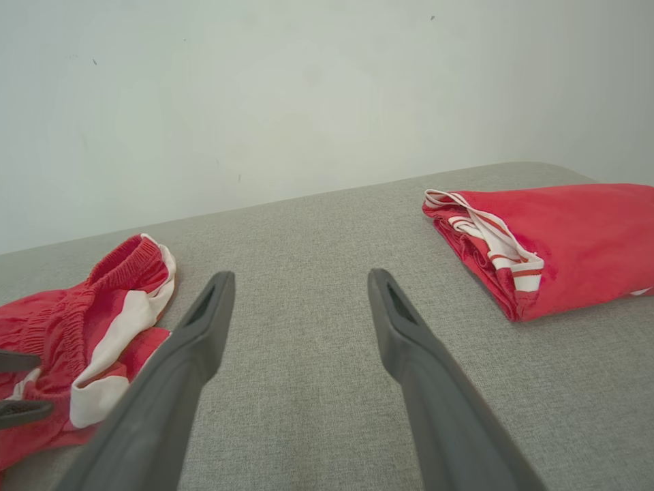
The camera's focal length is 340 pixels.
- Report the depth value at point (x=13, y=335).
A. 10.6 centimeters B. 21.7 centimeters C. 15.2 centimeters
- B. 21.7 centimeters
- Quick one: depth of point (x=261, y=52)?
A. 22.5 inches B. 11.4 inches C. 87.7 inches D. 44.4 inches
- A. 22.5 inches
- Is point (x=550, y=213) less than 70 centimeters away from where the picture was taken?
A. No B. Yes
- B. Yes
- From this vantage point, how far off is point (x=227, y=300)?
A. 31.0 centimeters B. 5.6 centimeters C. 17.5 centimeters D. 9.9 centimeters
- D. 9.9 centimeters
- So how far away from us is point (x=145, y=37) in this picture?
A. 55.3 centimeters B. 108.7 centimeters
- A. 55.3 centimeters
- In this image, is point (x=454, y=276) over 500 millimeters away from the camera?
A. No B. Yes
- A. No
